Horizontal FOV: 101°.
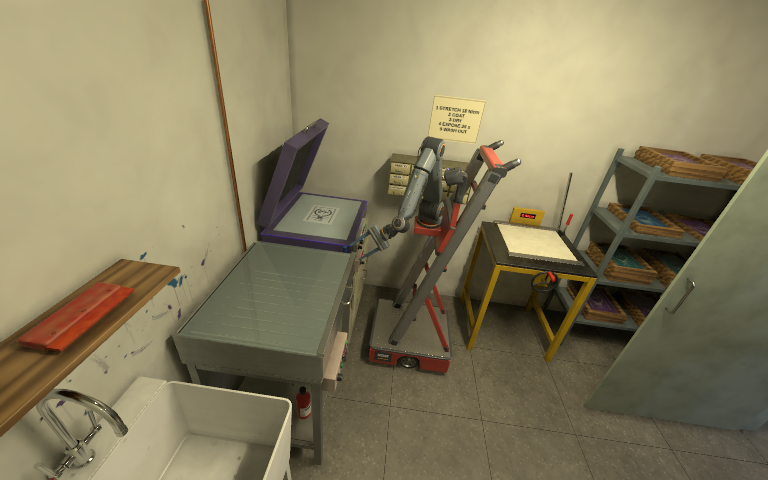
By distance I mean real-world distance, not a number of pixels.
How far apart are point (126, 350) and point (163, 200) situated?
55.2 centimetres

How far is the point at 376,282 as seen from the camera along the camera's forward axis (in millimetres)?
3098

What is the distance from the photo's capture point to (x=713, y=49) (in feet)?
6.311

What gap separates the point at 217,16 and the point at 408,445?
240.4cm

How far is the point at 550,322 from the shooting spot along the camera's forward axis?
9.535ft

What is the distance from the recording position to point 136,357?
3.857ft

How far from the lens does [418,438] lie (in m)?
1.926

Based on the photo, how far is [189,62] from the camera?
1243mm

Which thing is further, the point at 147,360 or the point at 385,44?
the point at 385,44

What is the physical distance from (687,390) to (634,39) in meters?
2.206

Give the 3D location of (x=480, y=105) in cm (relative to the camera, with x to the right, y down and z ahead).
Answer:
(67.0, -93.4, 220.8)

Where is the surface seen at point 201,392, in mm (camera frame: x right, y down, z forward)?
(-685, 573, 1194)

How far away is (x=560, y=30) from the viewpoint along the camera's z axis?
1.951 metres

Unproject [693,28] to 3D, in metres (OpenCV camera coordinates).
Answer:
(1.832, -1.252, 1.883)

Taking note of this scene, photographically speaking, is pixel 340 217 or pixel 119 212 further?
pixel 340 217

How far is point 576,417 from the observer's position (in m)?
2.140

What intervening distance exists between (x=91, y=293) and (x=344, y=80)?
1913mm

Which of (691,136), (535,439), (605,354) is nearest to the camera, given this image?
(535,439)

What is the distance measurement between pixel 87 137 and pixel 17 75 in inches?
7.59

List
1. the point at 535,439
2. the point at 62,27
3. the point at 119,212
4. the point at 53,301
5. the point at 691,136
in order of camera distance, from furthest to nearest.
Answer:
the point at 691,136
the point at 535,439
the point at 119,212
the point at 53,301
the point at 62,27

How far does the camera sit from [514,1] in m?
1.903

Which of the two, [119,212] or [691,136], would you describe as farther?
[691,136]

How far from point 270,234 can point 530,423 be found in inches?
81.83
